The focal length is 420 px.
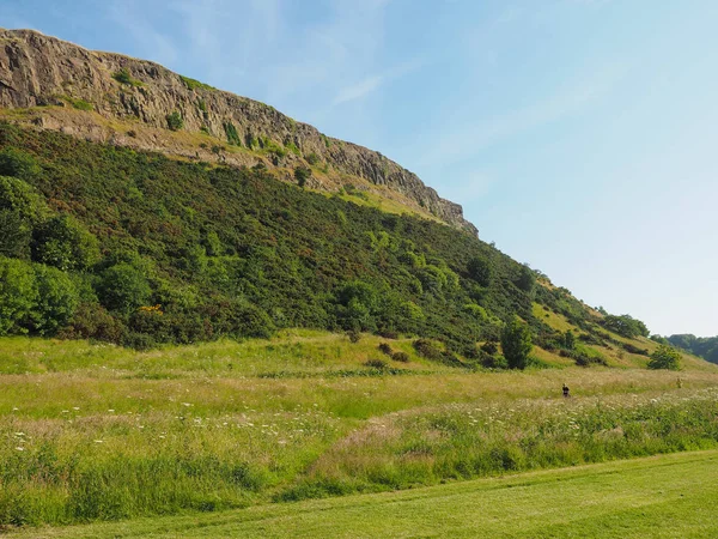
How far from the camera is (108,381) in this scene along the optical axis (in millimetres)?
18453

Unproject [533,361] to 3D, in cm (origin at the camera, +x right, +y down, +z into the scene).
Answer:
(2092, 1100, 5100)

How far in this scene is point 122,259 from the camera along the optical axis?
38625mm

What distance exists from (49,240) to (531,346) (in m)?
48.0

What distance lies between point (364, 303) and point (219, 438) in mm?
42753

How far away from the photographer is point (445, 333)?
54969 mm

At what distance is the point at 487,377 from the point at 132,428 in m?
24.2

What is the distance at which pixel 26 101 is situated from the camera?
61062 mm

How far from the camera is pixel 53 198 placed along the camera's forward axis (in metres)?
43.8

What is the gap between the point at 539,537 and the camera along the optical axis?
5918 millimetres

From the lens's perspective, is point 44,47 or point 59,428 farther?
point 44,47

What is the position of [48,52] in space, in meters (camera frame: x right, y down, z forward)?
(-48.70, -34.06, 66.56)

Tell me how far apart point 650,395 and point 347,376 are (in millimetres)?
16473

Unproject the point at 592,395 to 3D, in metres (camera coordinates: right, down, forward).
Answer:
(12.91, 6.97, 23.42)

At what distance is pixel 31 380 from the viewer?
54.9 feet

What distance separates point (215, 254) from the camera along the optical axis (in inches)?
2045

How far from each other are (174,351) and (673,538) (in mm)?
31302

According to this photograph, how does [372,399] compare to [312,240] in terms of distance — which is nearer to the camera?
[372,399]

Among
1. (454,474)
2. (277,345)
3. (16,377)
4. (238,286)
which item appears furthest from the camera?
(238,286)

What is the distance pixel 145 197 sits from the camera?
56562mm

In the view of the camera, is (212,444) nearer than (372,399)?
Yes

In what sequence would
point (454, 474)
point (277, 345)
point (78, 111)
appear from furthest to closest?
1. point (78, 111)
2. point (277, 345)
3. point (454, 474)

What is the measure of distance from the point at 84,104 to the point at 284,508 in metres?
79.1
